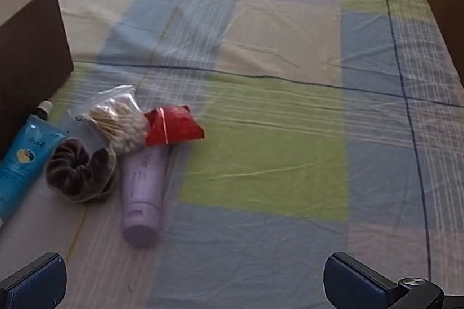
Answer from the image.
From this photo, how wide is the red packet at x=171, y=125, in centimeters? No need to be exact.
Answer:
roughly 4 cm
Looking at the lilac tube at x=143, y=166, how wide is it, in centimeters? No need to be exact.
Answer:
My estimate is 3 cm.
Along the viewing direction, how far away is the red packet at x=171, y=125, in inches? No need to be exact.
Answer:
About 15 in.
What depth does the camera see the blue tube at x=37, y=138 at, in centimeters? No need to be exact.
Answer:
The camera is 40 cm from the blue tube at x=37, y=138.
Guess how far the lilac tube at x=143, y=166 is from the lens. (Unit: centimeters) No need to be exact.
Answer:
The camera is 37 cm from the lilac tube at x=143, y=166.
